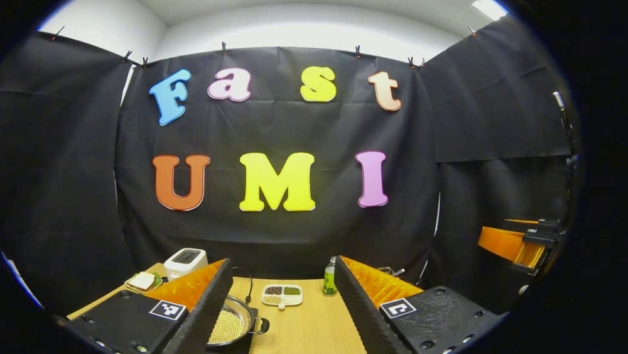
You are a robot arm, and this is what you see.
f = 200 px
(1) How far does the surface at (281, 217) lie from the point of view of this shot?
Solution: About 33.2 inches.
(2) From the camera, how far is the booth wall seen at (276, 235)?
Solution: About 32.7 inches.
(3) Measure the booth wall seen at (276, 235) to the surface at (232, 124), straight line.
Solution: About 23.6 inches.
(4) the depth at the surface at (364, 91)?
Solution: About 37.4 inches.
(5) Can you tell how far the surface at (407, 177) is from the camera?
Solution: About 36.2 inches.
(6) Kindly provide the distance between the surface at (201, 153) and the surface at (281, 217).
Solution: About 19.2 inches.
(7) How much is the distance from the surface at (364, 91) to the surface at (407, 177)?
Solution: About 21.2 inches.
